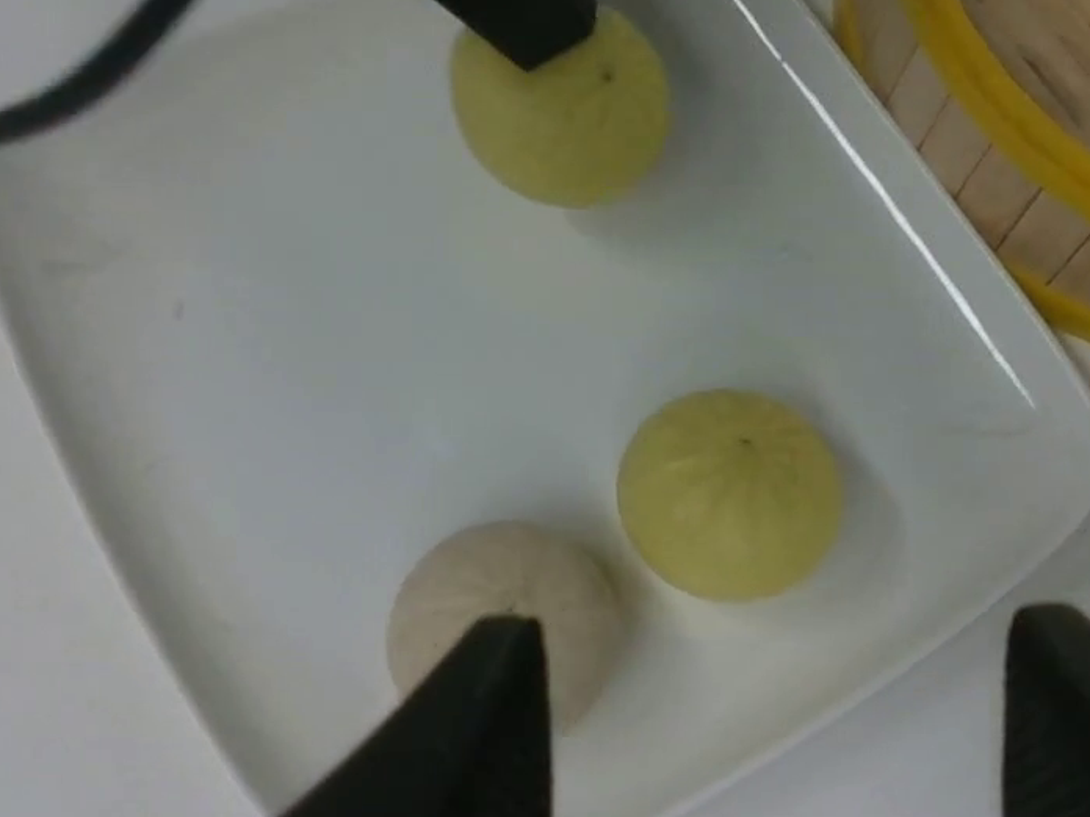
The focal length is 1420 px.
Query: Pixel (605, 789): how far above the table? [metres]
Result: 0.000 metres
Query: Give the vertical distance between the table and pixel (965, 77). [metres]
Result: 0.056 metres
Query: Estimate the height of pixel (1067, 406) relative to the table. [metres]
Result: 0.021 metres
